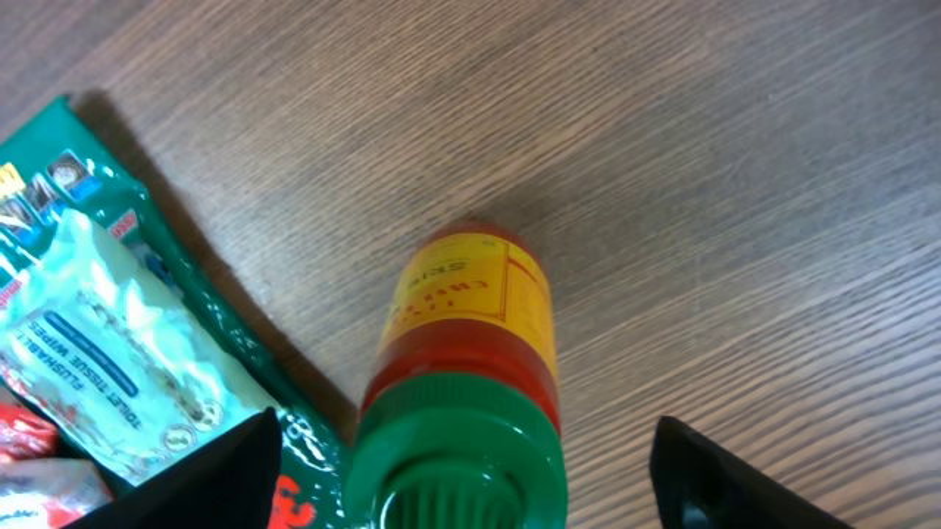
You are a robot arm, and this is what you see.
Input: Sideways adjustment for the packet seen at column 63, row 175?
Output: Left by 7.1 inches.
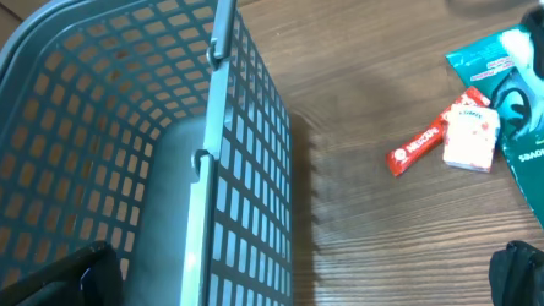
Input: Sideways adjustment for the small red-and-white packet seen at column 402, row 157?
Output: Right by 4.6 inches.
